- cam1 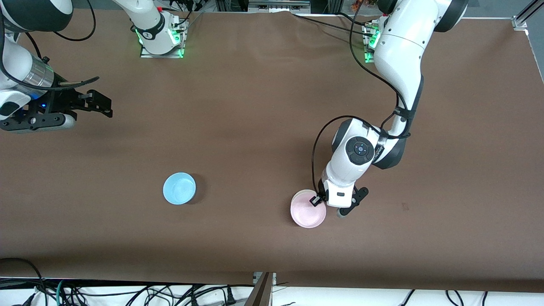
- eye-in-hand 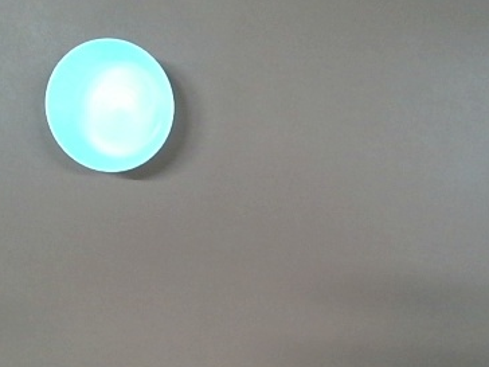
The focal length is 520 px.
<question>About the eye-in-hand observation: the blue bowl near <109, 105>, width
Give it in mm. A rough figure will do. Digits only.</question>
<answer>122</answer>
